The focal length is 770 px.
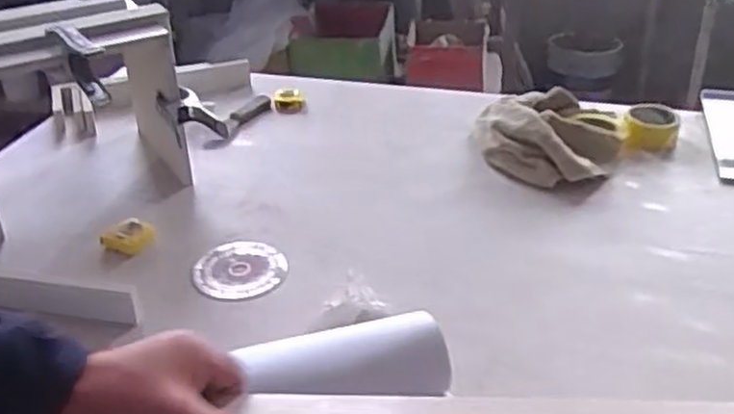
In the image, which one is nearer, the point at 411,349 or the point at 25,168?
the point at 411,349

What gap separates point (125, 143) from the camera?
1.393 m

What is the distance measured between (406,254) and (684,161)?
52.9 cm

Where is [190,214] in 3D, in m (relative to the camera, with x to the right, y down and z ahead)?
(-0.271, 0.011, 1.170)

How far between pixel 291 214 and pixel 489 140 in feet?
1.171

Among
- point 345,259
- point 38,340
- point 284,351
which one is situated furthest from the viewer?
point 345,259

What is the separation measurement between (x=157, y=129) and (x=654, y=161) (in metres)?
0.999

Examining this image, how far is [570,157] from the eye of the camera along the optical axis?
46.88 inches

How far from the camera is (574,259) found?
1.024m

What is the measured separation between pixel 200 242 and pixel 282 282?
0.562 feet

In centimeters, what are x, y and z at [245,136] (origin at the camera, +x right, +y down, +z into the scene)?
(-22.3, -13.0, 140.4)

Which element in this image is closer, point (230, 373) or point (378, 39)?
point (230, 373)

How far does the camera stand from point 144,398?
0.482 metres

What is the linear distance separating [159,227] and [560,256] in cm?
58.1

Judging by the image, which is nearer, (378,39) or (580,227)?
(580,227)

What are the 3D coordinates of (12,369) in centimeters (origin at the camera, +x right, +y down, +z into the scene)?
(-21.9, 10.0, 46.7)

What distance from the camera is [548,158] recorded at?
1.208 metres

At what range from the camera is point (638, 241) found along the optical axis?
1060mm

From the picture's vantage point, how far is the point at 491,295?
964mm

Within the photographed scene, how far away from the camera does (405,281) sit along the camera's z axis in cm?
98.1

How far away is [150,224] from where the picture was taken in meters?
1.147

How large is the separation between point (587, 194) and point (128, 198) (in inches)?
28.31

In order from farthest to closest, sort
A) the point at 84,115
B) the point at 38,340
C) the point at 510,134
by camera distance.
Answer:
the point at 84,115 > the point at 510,134 > the point at 38,340
